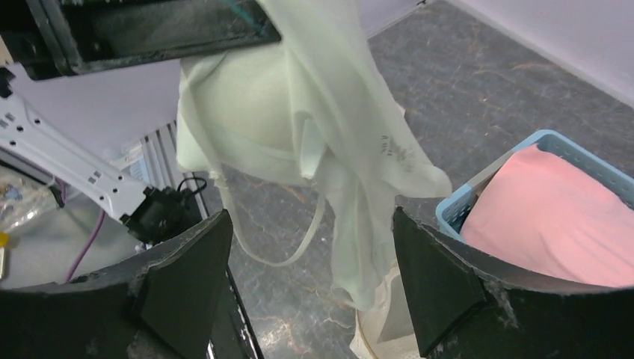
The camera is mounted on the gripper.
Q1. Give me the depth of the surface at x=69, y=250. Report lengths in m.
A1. Estimated at 0.64m.

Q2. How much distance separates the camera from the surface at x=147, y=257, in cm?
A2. That's 9cm.

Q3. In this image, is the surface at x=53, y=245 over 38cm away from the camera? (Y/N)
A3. Y

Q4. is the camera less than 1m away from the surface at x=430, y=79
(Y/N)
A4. Y

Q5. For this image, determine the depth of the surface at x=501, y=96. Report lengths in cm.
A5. Approximately 59cm.

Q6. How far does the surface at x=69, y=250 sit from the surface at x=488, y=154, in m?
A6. Estimated: 0.81m.

